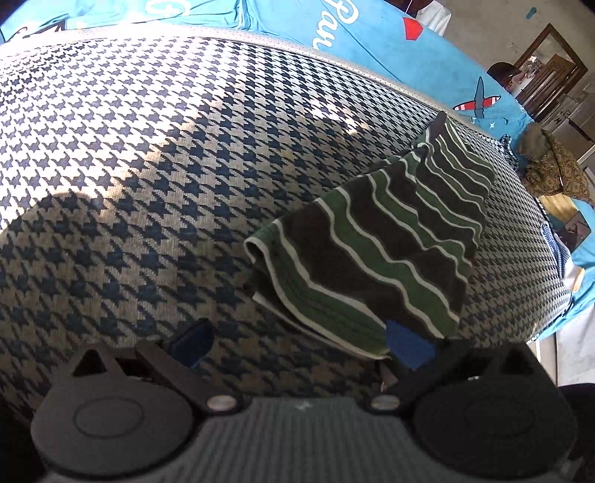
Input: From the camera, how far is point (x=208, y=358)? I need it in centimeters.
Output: 14.4 centimeters.
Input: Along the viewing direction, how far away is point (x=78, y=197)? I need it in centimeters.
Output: 15.0 centimeters.
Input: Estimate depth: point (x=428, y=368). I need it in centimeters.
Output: 7.4 centimeters.
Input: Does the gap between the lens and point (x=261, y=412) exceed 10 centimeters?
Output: Nope.
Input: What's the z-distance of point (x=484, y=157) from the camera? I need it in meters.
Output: 0.506 meters.
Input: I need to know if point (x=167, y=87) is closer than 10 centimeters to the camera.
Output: Nope.
